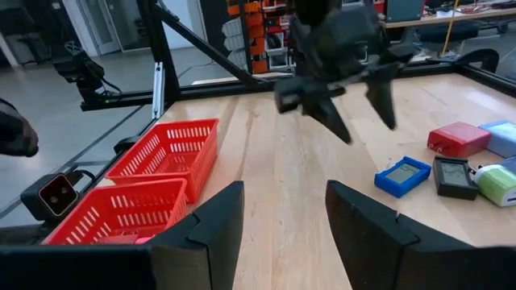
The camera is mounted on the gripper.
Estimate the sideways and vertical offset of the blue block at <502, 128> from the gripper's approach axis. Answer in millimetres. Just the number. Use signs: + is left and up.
(-311, -43)
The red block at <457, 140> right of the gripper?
yes
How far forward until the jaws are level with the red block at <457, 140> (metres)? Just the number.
0.222
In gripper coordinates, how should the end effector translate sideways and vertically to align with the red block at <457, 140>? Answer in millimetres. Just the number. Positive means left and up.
(-246, -55)
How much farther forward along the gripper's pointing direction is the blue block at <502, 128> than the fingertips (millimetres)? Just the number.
235
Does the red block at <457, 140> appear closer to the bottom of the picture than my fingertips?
no
